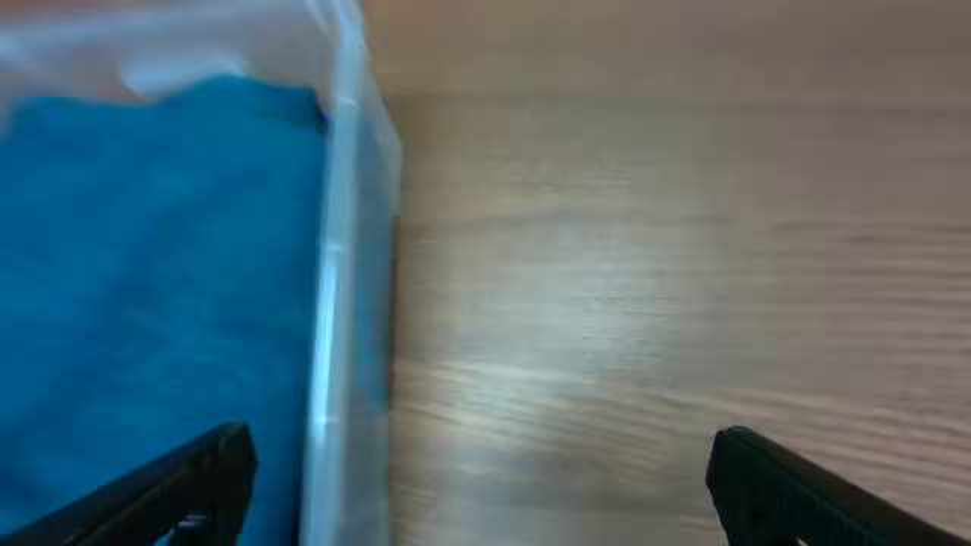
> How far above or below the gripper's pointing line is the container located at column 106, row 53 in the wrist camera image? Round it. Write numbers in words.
seven centimetres up
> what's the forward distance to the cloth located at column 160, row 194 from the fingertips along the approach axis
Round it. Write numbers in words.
twenty centimetres
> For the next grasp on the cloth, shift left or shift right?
left
